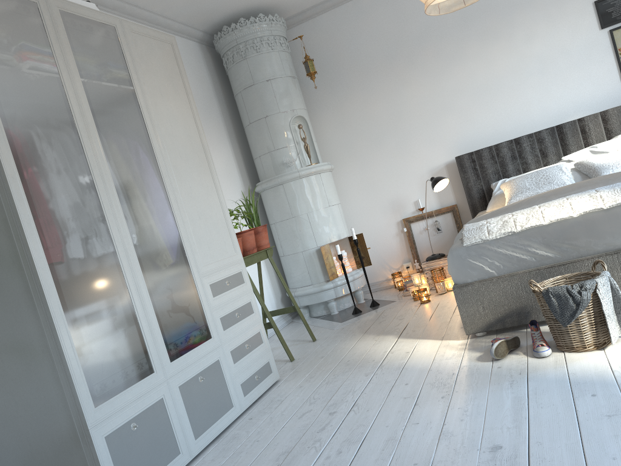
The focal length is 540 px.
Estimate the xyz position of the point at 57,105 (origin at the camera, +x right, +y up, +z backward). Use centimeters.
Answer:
(-176, 96, -375)

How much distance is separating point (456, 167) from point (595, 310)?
283cm

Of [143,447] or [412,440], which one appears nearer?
[412,440]

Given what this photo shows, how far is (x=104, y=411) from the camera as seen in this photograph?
2.07 metres

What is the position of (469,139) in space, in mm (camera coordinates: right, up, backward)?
(1442, 942, -4890)

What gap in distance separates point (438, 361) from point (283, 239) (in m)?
2.39

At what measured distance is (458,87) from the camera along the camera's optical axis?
15.9 feet

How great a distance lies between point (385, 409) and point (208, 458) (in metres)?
0.83

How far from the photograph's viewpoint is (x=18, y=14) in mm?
3894

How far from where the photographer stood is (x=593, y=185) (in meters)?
3.34

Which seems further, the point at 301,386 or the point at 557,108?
the point at 557,108

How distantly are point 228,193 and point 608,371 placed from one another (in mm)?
3422

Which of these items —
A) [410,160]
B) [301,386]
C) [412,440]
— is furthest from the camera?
[410,160]

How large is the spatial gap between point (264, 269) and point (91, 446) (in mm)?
3108

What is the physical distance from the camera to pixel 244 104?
4895mm

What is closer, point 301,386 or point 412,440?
point 412,440

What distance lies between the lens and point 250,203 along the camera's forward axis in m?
4.09

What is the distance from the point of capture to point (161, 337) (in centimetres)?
246

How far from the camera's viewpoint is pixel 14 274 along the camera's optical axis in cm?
201

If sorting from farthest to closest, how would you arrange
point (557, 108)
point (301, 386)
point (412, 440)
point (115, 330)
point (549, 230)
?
point (557, 108), point (115, 330), point (301, 386), point (549, 230), point (412, 440)

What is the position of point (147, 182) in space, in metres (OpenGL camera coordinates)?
(-1.12, 0.42, -3.69)

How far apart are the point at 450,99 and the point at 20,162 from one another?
355 centimetres

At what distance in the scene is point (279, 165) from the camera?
15.8ft
